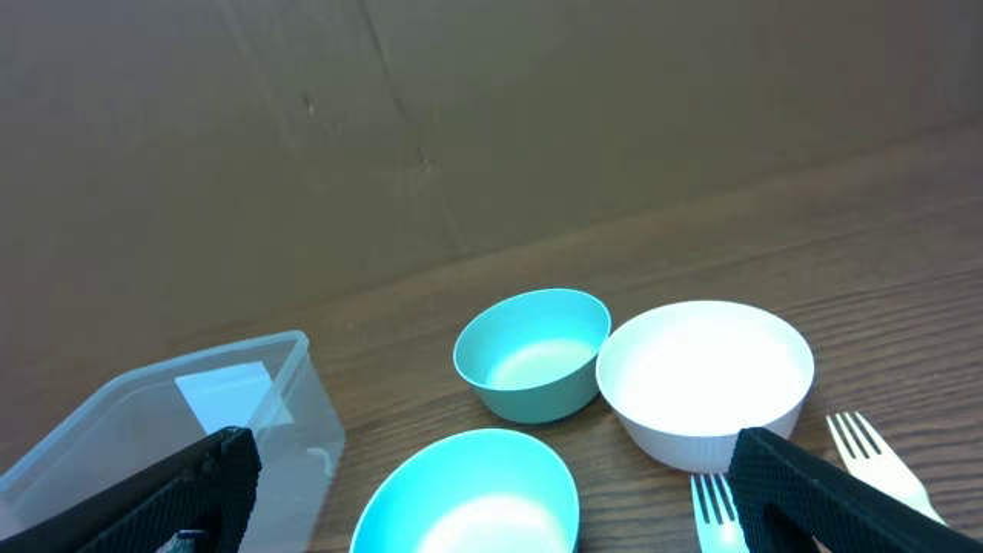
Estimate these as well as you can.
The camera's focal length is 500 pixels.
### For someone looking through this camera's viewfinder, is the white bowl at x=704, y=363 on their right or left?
right

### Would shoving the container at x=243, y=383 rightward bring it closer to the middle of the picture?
yes

